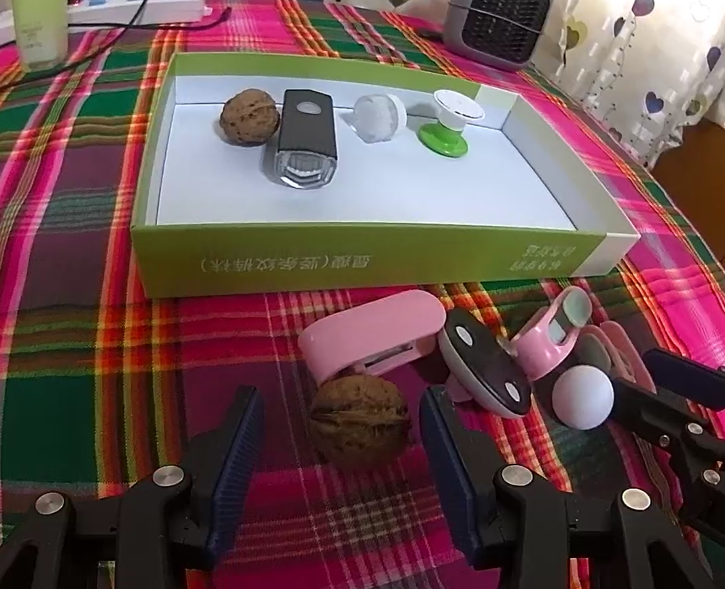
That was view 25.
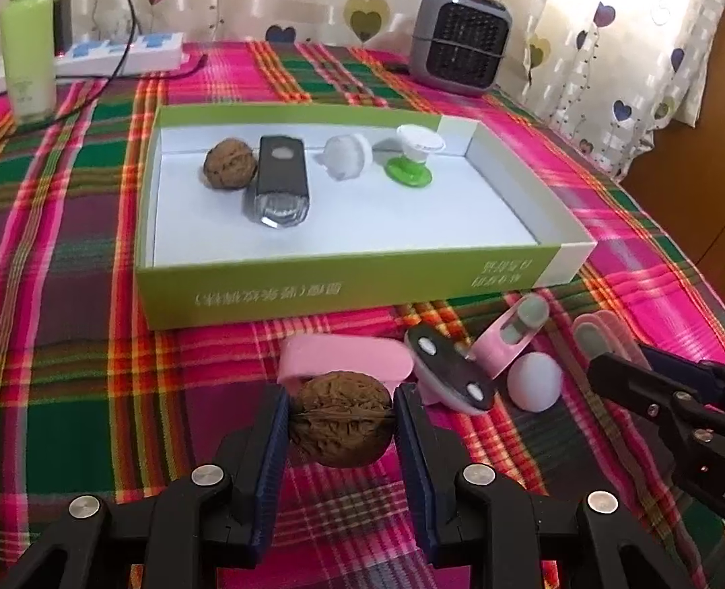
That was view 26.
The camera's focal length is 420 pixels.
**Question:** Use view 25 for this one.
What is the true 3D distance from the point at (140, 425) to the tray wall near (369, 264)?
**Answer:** Roughly 9.6 cm

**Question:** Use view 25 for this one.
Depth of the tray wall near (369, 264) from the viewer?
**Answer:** Roughly 15.0 cm

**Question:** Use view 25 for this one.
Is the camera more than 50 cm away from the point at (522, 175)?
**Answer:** No

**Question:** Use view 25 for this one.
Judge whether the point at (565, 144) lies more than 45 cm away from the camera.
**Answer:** No

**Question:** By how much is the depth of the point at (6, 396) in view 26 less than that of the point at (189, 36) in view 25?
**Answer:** 16.7 cm

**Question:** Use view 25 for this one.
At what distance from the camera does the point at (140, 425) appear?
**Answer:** Roughly 10.9 cm

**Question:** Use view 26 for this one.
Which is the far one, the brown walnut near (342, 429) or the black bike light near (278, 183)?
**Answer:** The black bike light

